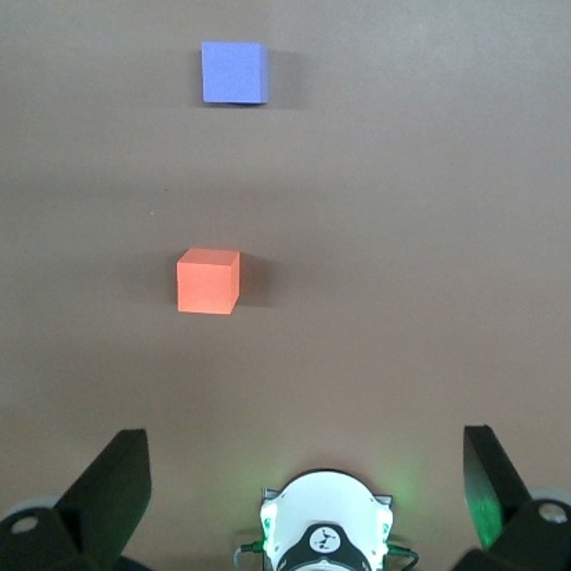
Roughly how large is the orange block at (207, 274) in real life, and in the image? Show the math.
Physical span ≈ 7.7 cm
Endpoints: (206, 313), (209, 249)
Apparent span = sqrt((209 - 206)^2 + (313 - 249)^2) = 64 px
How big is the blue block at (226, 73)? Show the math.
Physical span ≈ 6.7 cm
Endpoints: (202, 73), (267, 73)
Apparent span = 267 - 202 = 65 px
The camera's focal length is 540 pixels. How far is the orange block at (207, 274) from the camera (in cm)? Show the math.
Distance from the camera = focal length * physical span / apparent span = 540 * 7.7 / 64 = 65.0 cm
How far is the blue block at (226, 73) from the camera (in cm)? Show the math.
Distance from the camera = focal length * physical span / apparent span = 540 * 6.7 / 65 = 55.7 cm
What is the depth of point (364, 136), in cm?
62.7
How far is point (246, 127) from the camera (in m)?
0.626
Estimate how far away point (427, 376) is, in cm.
71.2
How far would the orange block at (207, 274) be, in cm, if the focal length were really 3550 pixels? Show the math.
Distance from the camera = focal length * physical span / apparent span = 3550 * 7.7 / 64 = 427.1 cm
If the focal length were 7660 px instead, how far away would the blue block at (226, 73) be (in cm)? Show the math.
Distance from the camera = focal length * physical span / apparent span = 7660 * 6.7 / 65 = 789.6 cm
